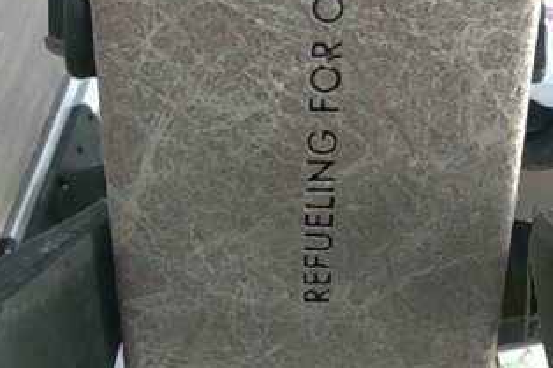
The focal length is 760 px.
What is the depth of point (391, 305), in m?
0.127
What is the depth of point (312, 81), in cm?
11.3
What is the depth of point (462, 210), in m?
0.122
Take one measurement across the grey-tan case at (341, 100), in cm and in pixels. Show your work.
True size ~ 6.3 cm
Edge pixels: (101, 100), (525, 100)
Size in the image = 525 - 101 = 424 px
